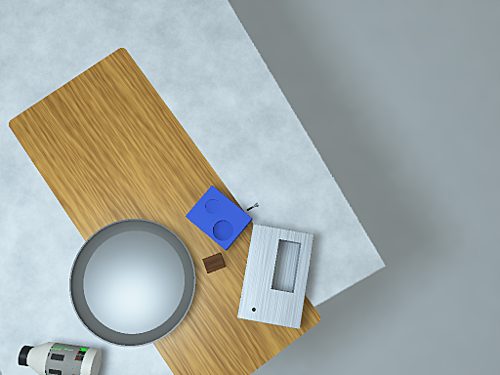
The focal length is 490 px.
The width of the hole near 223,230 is 1.3 inches.
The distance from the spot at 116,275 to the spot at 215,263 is 6.6 inches.
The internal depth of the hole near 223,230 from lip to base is 0.4 inches.
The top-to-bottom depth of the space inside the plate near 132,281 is 0.4 inches.
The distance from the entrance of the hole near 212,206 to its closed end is 0.2 inches.
